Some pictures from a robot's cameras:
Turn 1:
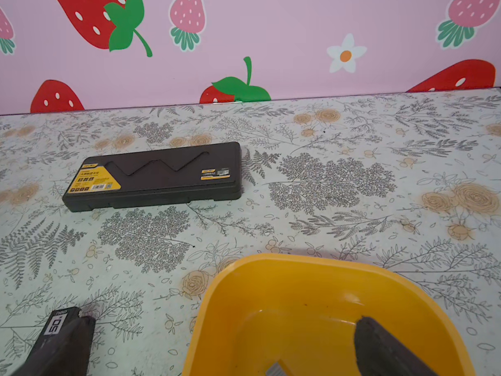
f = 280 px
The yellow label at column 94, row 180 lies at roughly 37.2 cm from the camera.
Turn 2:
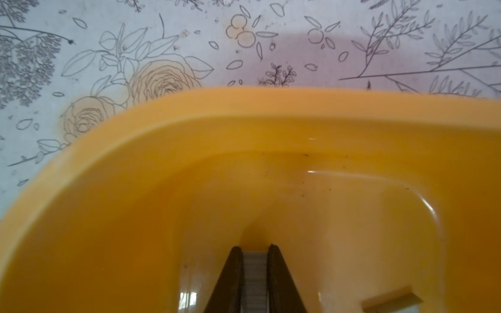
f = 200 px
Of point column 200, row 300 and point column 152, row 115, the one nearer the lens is point column 152, row 115.
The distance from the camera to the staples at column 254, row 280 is 9.8 cm.
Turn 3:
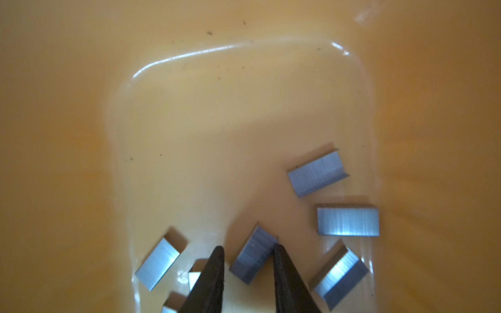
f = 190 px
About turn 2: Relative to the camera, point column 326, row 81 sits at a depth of 10.4 cm.
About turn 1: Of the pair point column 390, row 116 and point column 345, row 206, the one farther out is point column 390, row 116.
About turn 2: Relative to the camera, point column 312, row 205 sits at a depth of 9.9 cm.
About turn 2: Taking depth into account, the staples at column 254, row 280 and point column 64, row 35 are 15.3 cm apart.
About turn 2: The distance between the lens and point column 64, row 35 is 10.7 cm.
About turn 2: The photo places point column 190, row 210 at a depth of 10.0 cm.
